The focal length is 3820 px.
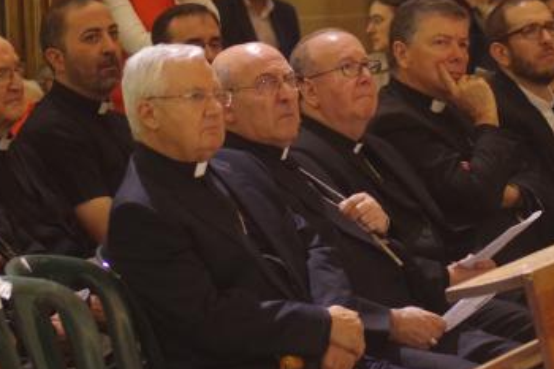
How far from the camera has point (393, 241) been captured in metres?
9.94

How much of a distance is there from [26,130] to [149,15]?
355cm

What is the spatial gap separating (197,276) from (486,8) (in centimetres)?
656

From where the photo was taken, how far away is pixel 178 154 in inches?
352

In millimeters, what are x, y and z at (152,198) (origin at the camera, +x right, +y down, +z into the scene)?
(-282, 32, 8669)

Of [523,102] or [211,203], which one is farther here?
[523,102]

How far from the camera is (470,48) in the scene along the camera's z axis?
14912mm

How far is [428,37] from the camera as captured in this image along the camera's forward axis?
36.7 feet

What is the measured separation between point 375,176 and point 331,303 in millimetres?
1313

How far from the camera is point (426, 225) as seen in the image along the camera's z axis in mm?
10527

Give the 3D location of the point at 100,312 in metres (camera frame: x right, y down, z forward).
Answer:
(-0.44, 0.32, 9.47)

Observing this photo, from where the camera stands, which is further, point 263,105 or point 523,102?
point 523,102

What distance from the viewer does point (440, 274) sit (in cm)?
999

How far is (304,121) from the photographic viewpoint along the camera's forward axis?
34.4 ft

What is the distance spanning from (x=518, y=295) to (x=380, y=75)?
331 centimetres

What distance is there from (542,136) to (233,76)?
218 centimetres

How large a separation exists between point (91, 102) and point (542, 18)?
1.58 metres

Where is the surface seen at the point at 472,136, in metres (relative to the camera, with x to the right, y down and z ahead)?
(0.58, -0.14, 11.30)

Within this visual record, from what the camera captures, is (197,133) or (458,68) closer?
(197,133)

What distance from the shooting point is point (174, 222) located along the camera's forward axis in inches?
339

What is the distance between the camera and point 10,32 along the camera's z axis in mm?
14401
